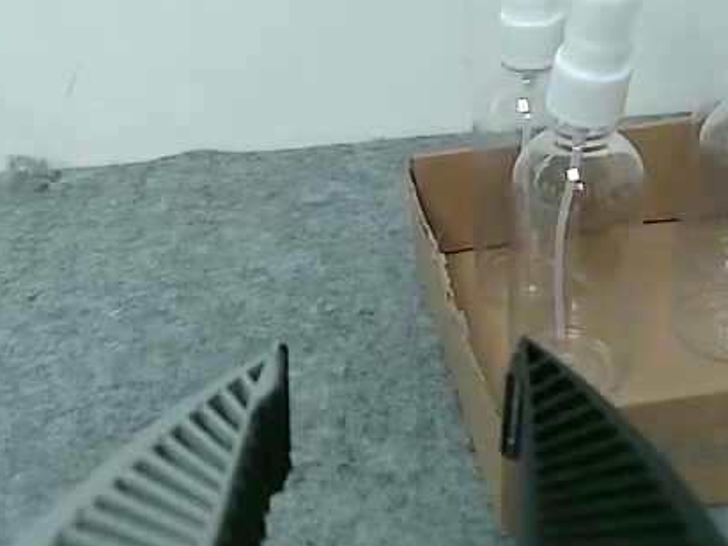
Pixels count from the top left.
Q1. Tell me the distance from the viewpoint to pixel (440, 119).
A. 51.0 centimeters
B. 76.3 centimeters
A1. A

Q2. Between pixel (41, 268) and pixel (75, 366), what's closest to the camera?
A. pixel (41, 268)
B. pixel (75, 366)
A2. B

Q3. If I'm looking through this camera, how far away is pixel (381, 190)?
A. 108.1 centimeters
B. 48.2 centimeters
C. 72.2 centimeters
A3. B

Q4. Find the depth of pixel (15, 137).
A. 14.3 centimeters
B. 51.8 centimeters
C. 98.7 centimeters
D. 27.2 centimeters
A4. B

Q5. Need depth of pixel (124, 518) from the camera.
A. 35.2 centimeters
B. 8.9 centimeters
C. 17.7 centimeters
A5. B

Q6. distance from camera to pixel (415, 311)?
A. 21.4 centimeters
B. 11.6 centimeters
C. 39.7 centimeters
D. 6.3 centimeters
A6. C

